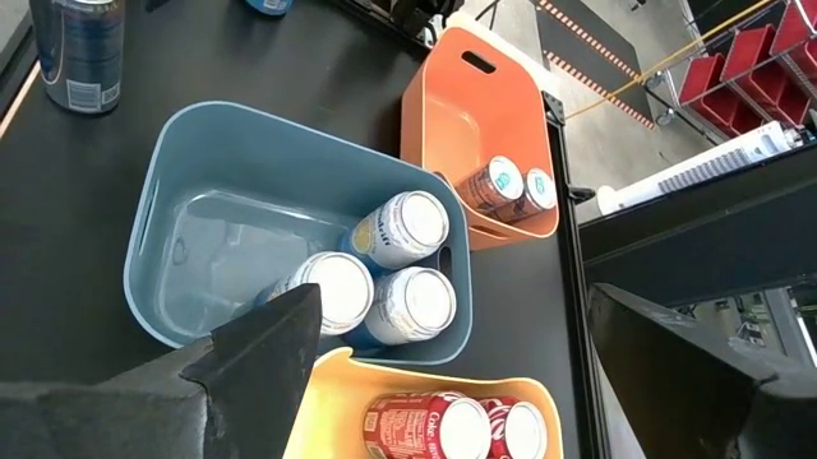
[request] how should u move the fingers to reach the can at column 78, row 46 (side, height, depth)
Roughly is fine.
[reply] left: 257 mm, up: 77 mm, forward: 229 mm
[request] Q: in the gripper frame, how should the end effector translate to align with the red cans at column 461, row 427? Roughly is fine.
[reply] right: 25 mm, down: 211 mm
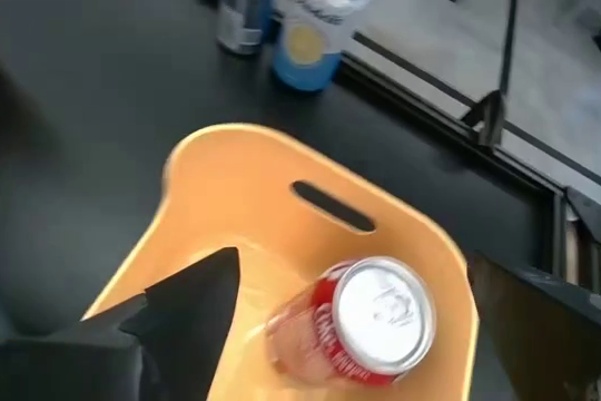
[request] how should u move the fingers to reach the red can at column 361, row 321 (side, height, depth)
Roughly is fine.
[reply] right: 9 mm, down: 55 mm, forward: 43 mm
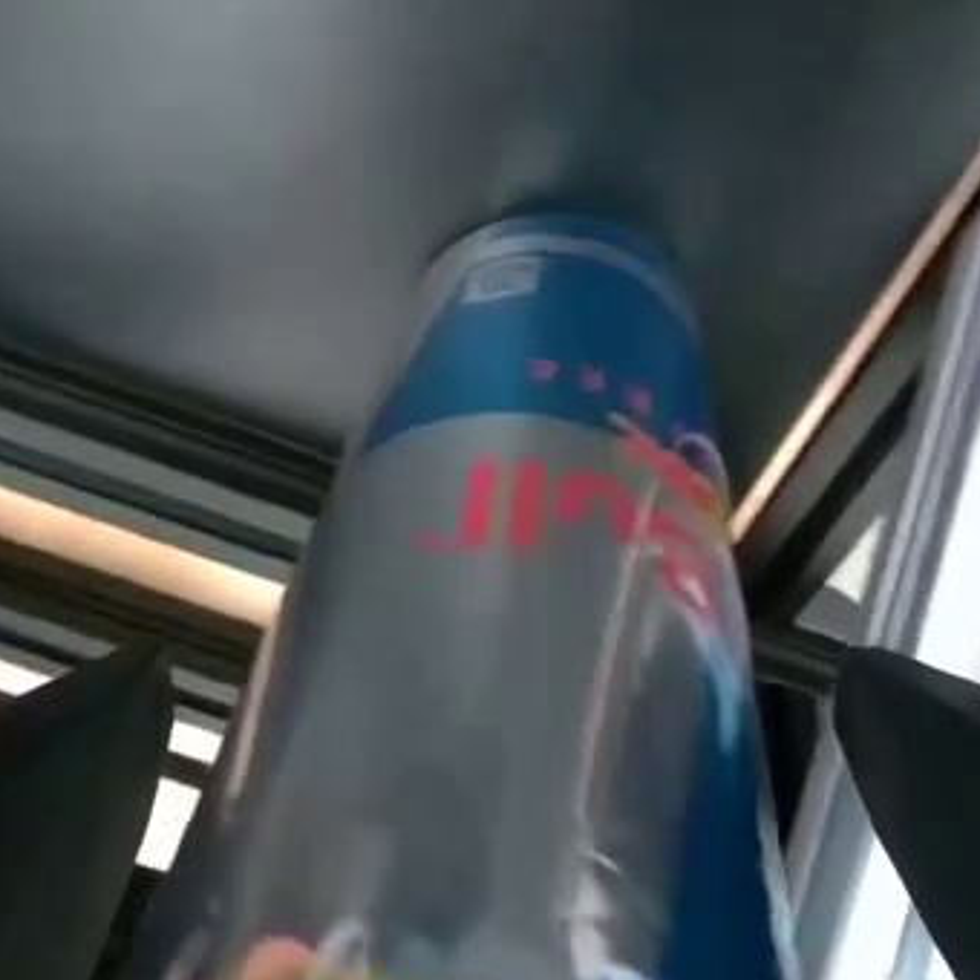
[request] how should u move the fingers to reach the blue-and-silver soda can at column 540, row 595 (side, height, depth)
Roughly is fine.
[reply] right: 1 mm, up: 20 mm, back: 20 mm
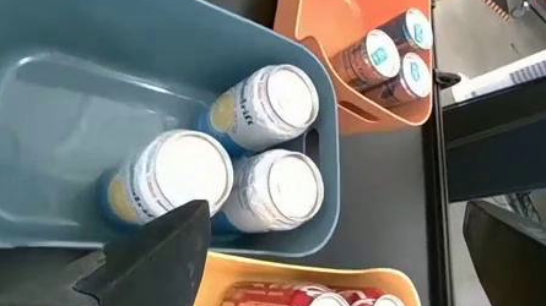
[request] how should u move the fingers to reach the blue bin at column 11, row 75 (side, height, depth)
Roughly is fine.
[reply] left: 236 mm, up: 3 mm, forward: 211 mm
